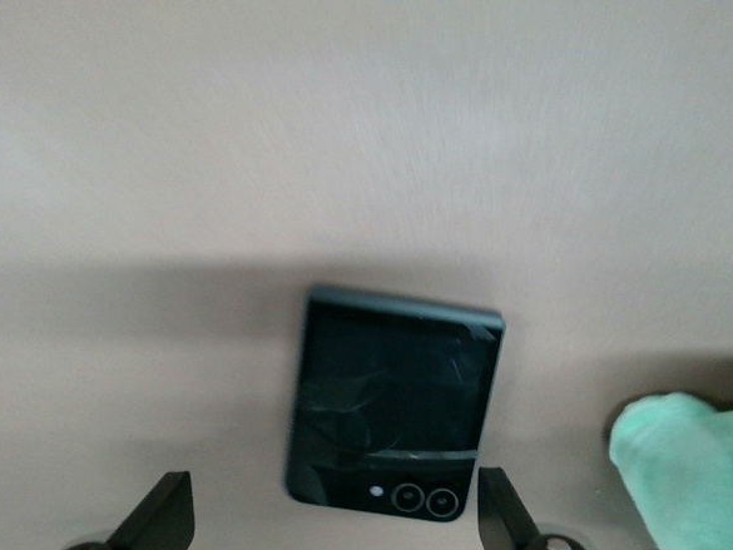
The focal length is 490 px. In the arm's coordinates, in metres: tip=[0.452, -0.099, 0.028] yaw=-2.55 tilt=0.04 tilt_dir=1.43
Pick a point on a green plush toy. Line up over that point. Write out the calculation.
Green plush toy: pixel (697, 482)
Going straight down, the gripper lands at: (340, 451)
Offset right in the picture ≈ 0.108 m
Offset up in the picture ≈ 0.009 m, after correcting for the viewing angle (in raw pixels, the point is below the landing spot)
Picture right, in the arm's axes = (cos(yaw), sin(yaw)) = (cos(-2.55), sin(-2.55)) = (-0.830, -0.558)
Picture up, in the arm's axes = (-sin(yaw), cos(yaw)) = (0.558, -0.830)
Move = offset right × picture right + offset up × picture up = 0.108 × (-0.830, -0.558) + 0.009 × (0.558, -0.830) = (-0.085, -0.068) m
Goal = tip + move = (0.452, -0.099) + (-0.085, -0.068) = (0.367, -0.167) m
Distance to move = √((-0.085)² + (-0.068)²) = 0.109 m
Already lined up (within 0.02 m)? 0.109 ≥ 0.02, so no
